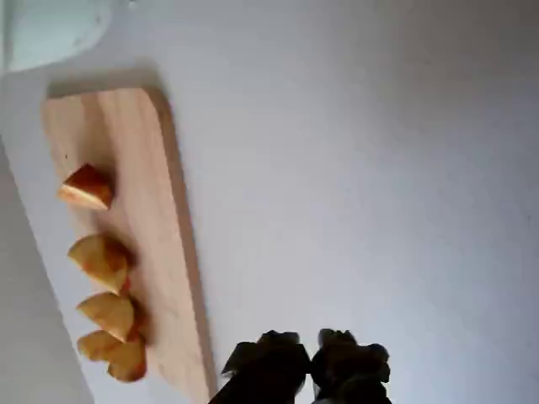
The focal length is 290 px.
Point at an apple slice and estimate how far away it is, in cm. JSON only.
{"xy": [87, 188], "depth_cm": 20.7}
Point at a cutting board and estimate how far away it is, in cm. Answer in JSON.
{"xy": [119, 130], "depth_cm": 18.5}
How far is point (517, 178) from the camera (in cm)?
9.2
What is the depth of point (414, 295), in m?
0.125
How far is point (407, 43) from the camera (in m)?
0.095
